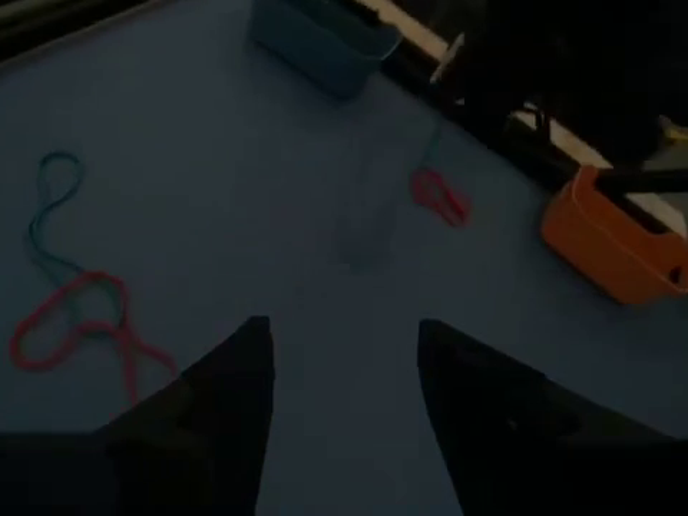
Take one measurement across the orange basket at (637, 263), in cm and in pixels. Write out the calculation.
Real size ≈ 15.2 cm
Edge pixels: (557, 196), (682, 294)
Size in pixels = √((682 - 557)² + (294 - 196)²) = 159 px
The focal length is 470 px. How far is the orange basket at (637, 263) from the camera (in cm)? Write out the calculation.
Distance from the camera = focal length · real size / size in pixels = 470 · 15.2 / 159 = 44.9 cm
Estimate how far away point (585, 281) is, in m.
0.509
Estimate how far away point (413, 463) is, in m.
0.315
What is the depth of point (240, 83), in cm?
45.9
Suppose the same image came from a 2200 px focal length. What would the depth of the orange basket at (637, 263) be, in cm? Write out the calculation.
Distance from the camera = focal length · real size / size in pixels = 2200 · 15.2 / 159 = 210.3 cm
